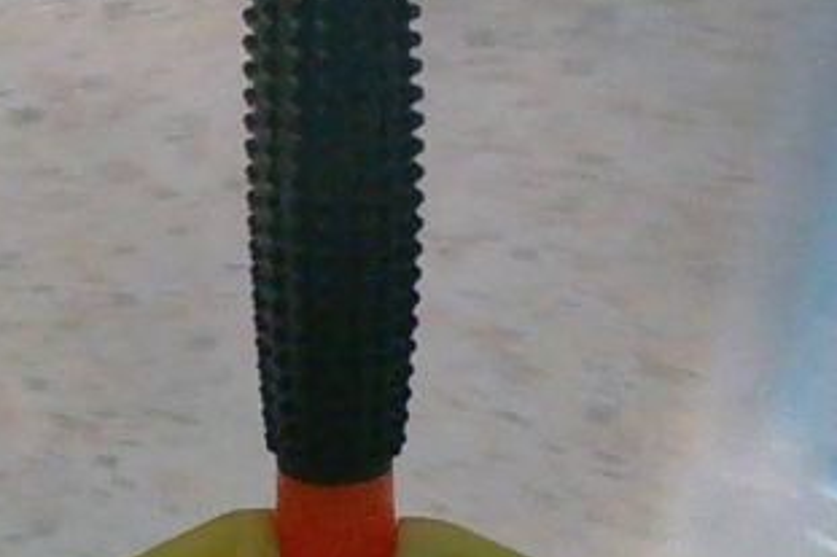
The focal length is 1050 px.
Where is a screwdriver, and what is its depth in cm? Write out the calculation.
Location: (332, 68)
Opposite edges: (250, 198), (417, 194)
Apparent size = sqrt((417 - 250)^2 + (198 - 194)^2) = 167 px
Physical size: about 1.2 cm
Distance = focal length * physical size / apparent size = 1050 * 1.2 / 167 = 7.5 cm
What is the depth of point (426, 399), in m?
0.212
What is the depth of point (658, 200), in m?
0.223
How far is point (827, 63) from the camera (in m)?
0.231
